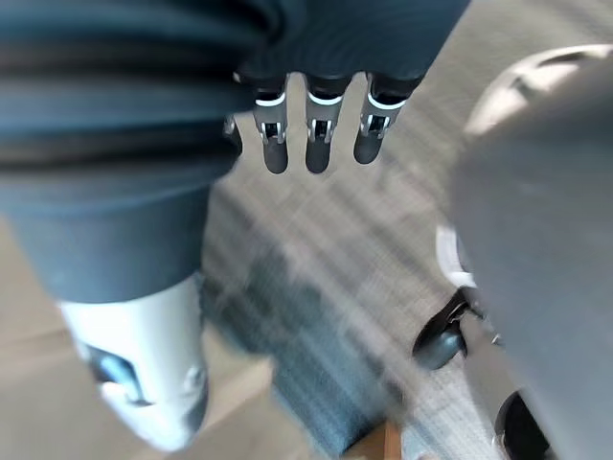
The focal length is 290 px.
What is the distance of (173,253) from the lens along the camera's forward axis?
0.072 metres

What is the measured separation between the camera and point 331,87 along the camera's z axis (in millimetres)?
117

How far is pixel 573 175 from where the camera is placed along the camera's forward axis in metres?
0.097

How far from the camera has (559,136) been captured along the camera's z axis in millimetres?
101

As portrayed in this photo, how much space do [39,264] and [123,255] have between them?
0.018 meters

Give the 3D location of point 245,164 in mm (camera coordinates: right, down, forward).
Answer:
(-115, -167, 625)

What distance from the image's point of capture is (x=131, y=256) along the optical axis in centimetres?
6.6

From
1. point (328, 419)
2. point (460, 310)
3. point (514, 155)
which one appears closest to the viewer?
point (514, 155)

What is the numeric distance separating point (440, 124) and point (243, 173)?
1.288 feet

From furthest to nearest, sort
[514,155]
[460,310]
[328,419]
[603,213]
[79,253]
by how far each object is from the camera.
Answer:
[328,419], [460,310], [514,155], [603,213], [79,253]

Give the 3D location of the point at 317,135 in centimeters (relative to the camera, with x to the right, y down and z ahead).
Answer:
(1.0, -5.9, 16.1)

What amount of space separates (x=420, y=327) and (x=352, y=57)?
1.794ft

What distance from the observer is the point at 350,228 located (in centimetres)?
56.2

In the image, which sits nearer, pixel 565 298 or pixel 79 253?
pixel 79 253

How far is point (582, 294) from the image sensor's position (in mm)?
95

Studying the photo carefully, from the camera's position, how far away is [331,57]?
0.227ft

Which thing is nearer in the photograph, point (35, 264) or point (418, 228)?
point (35, 264)

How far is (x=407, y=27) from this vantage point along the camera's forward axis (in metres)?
0.066

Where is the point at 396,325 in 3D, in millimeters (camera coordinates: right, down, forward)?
(183, 158, 543)

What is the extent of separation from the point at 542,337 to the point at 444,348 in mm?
422

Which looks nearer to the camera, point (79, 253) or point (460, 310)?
point (79, 253)

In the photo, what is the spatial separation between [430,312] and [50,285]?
0.561 metres

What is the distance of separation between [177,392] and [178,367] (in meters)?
0.011
